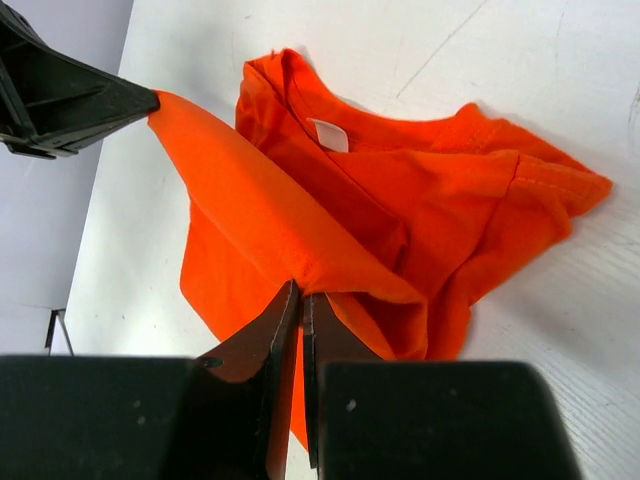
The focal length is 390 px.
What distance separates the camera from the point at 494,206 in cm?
18.3

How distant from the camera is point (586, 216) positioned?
16.8cm

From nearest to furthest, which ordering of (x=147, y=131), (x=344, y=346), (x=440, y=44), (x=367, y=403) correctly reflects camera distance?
(x=367, y=403), (x=344, y=346), (x=440, y=44), (x=147, y=131)

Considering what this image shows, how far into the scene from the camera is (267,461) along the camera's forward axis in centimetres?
6.5

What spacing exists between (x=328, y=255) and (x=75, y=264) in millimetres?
792

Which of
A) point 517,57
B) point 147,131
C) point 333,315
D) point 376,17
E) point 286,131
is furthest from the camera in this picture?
point 147,131

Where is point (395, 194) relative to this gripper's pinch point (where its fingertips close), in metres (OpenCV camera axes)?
(0.049, -0.046, 0.074)

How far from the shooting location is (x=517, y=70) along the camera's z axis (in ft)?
0.627

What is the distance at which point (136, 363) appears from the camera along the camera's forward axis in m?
0.034

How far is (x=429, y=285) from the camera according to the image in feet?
0.665

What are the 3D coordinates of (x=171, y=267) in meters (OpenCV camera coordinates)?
(-0.170, 0.025, 0.448)

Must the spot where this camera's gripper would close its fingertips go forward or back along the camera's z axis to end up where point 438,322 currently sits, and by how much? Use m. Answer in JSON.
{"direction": "forward", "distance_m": 0.052}

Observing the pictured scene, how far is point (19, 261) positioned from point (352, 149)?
734 millimetres

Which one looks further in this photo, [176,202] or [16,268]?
[16,268]

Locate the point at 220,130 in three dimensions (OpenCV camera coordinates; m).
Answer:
(-0.061, -0.070, 0.237)

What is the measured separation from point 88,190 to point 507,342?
2.432 feet

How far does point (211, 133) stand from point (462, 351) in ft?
0.610

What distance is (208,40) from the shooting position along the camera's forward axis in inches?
16.18

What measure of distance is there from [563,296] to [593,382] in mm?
37

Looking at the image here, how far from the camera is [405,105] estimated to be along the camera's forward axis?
236mm

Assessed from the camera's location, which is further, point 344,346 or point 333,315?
point 333,315

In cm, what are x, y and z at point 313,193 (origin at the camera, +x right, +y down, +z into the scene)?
(-0.5, -3.5, 26.1)

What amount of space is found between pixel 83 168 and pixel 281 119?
0.549 m

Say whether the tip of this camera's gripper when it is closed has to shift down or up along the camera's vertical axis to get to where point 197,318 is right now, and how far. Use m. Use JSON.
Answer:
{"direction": "down", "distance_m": 0.057}

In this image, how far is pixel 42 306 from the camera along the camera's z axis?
78.1 centimetres

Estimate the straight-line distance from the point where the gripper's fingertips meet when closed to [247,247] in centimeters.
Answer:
3.4

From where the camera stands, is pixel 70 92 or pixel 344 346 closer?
pixel 344 346
